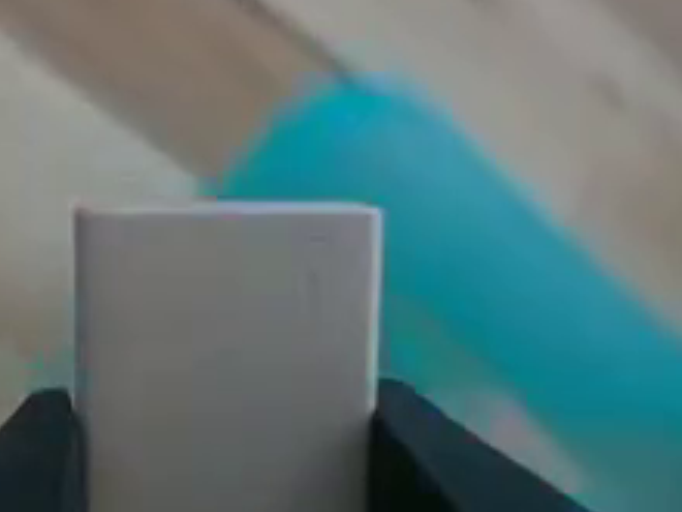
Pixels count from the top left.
The distance of the surface at <482, 122> from the surface at <531, 125> is about 1.4 centimeters.
When the surface at <280, 29> and the surface at <404, 125> are compared by camera distance, the farther is the surface at <280, 29>.
The estimated depth of the surface at <472, 97> from the camera is 25.8 centimeters.
In the comparison between the surface at <655, 141> and the surface at <265, 498>, the closer to the camera is the surface at <265, 498>.
The distance between the lens and the surface at <482, 122> is 25.9 centimeters.
